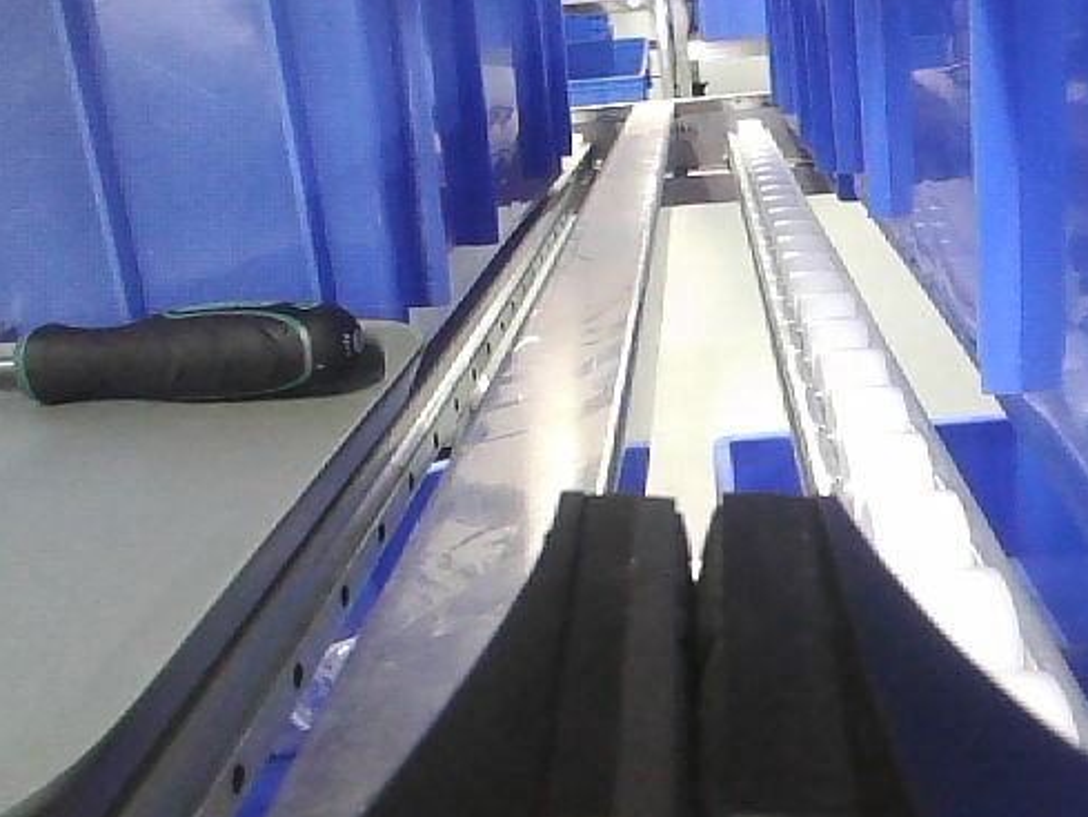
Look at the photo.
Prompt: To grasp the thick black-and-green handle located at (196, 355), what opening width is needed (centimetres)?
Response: about 3.1 centimetres

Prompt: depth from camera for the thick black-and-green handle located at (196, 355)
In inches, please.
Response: about 13.4 inches

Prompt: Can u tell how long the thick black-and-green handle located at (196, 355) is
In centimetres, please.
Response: about 11.2 centimetres

